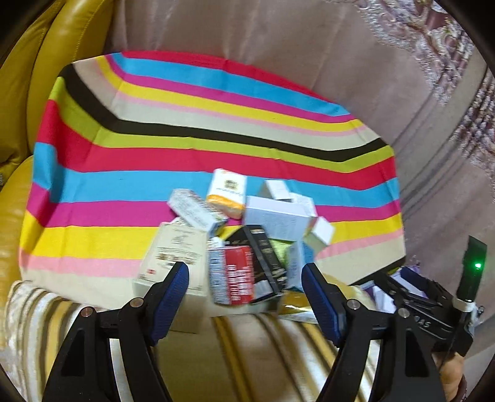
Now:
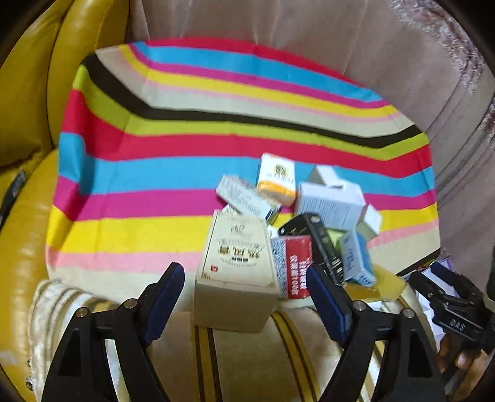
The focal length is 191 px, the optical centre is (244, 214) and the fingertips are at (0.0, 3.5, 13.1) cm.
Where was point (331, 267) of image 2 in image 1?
[272, 276]
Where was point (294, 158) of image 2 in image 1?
[248, 173]
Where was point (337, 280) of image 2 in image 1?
[279, 288]
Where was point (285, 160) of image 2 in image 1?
[237, 175]
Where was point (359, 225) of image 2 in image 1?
[308, 236]
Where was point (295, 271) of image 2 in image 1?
[233, 278]
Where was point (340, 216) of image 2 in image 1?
[287, 228]
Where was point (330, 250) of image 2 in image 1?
[272, 260]
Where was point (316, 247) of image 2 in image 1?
[255, 257]
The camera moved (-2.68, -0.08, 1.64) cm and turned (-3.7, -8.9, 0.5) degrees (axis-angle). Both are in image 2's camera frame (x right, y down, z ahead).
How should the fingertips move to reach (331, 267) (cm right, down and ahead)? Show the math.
Same point in image 1: (272, 276)
Lens distortion: too large to triangulate
Estimated depth: about 16.2 cm
Right of the camera: about 8.3 cm
Down from the camera: about 5.0 cm
Offset = (right, down, depth) - fingertips = (8.3, 5.0, 16.2) - (0.0, 3.5, 13.1) = (8.3, 1.5, 3.1) cm
Between the fingers? no
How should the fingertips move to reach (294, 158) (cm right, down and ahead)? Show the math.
Same point in image 1: (248, 173)
Lens distortion: too large to triangulate
Estimated depth: about 32.0 cm
Right of the camera: about 8.8 cm
Down from the camera: about -9.9 cm
Offset = (right, down, depth) - fingertips = (8.8, -9.9, 32.0) - (0.0, 3.5, 13.1) = (8.8, -13.4, 18.9) cm
Between the fingers? no
